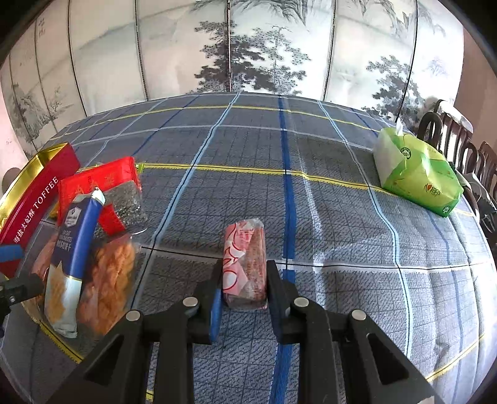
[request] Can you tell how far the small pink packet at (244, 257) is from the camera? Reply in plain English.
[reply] Depth: 4.0 inches.
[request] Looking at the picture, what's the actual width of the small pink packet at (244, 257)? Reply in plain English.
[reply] Looks like 0.9 inches.
